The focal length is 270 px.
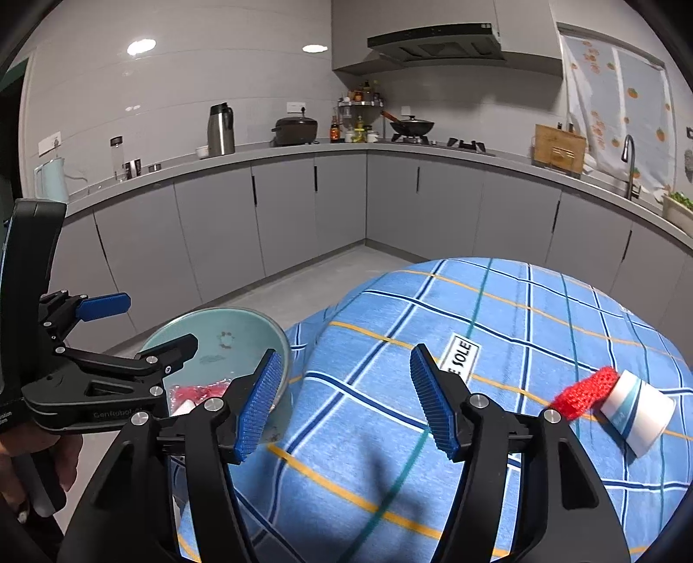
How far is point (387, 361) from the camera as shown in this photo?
0.816 feet

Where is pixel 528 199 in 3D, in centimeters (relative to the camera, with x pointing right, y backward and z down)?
(92.1, -104.9, -41.9)

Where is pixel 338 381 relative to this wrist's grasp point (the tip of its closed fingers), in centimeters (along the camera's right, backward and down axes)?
(-0.5, -9.7, 5.0)

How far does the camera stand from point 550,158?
1154 mm

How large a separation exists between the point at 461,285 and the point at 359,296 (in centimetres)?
15.5

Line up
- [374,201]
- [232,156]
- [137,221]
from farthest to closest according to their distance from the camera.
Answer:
1. [374,201]
2. [232,156]
3. [137,221]

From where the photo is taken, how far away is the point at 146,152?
3.747 ft

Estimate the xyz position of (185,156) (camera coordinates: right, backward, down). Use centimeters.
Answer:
(-99.0, -133.1, -79.9)

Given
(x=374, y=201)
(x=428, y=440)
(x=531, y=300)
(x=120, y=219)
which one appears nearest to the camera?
(x=428, y=440)

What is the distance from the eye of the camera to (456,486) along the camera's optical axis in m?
0.139

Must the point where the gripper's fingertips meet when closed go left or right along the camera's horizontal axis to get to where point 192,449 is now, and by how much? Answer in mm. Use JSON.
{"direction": "left", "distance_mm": 41}

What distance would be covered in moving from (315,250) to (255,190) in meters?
0.589

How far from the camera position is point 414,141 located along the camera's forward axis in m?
1.594

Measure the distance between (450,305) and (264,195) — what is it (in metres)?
1.199

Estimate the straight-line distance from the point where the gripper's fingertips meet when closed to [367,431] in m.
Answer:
0.095

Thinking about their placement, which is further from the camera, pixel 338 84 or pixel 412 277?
pixel 338 84

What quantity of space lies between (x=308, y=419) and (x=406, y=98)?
2353mm

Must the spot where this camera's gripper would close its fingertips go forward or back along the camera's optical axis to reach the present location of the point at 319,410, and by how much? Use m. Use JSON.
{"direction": "forward", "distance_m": 0.068}

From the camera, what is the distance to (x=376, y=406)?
0.206 metres

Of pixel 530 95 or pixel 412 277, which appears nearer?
pixel 412 277

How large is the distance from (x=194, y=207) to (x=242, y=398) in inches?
47.91

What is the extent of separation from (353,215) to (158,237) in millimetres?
1252

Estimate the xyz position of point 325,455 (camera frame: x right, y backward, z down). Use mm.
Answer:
(-12, -163, 123)

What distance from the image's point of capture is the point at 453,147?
1377 mm

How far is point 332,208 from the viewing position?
1647mm

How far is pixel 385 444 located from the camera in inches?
6.82
